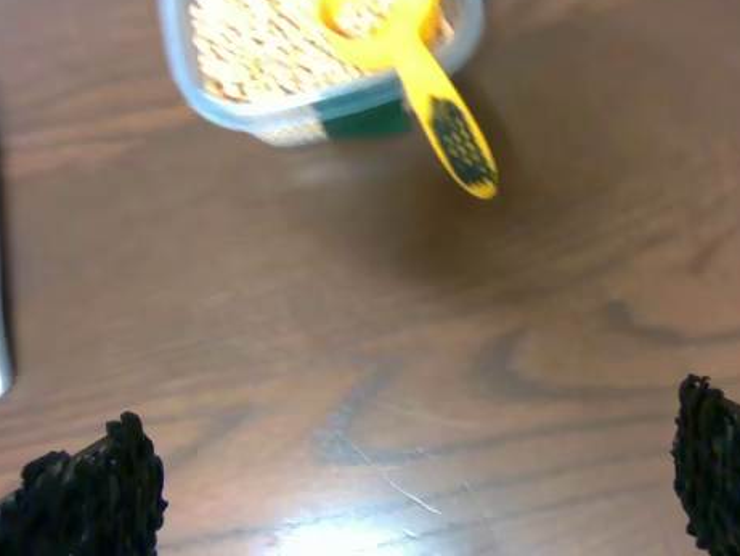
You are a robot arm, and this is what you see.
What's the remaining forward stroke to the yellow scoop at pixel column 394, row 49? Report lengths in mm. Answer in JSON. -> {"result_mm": 195}
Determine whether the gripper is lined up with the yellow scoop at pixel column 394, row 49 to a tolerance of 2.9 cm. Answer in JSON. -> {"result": false}
